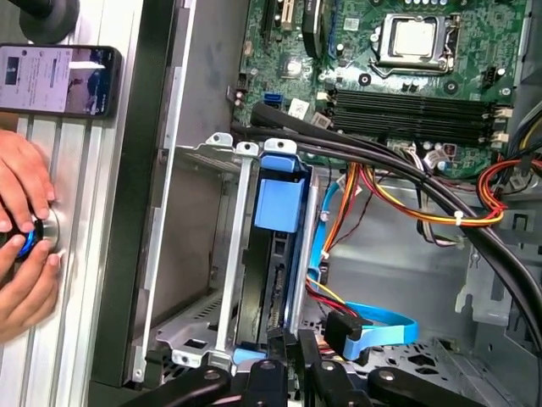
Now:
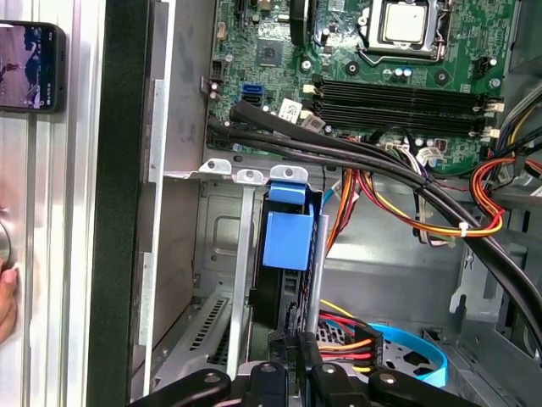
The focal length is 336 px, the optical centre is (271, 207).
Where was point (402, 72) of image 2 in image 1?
[412, 82]
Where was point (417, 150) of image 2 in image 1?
[425, 153]
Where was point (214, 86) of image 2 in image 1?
[239, 95]
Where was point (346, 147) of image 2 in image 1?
[350, 143]
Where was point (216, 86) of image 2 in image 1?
[240, 94]
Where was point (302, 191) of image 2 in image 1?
[292, 161]
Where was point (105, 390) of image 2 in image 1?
[112, 324]
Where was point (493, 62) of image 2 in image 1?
[501, 72]
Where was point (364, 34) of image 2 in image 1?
[376, 49]
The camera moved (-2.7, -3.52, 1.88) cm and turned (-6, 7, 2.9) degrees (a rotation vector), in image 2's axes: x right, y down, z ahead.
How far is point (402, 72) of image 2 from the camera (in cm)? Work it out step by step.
Same point in image 1: (412, 82)
Lens distortion: small
Without the rotation = (412, 82) rotated by (6, -7, -2.9) degrees = (364, 40)
Shift in x = 364 - 402 = -38 px
Pixels from centre = 364 - 271 = 93 px
Depth = (focal length · move right - pixels from centre · move ahead) / shift = (336 · (-2.7) - 93 · 1.88) / (-38) = (-907.2 - 174.84) / (-38) = -1082.04 / (-38) = 28.5 cm
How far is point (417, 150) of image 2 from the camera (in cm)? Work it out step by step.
Same point in image 1: (425, 153)
Lens distortion: small
Without the rotation = (425, 153) rotated by (6, -7, -2.9) degrees = (377, 113)
Shift in x = 377 - 417 = -40 px
Pixels from centre = 377 - 271 = 106 px
Depth = (focal length · move right - pixels from centre · move ahead) / shift = (336 · (-2.7) - 106 · 1.88) / (-40) = (-907.2 - 199.28) / (-40) = -1106.48 / (-40) = 27.7 cm
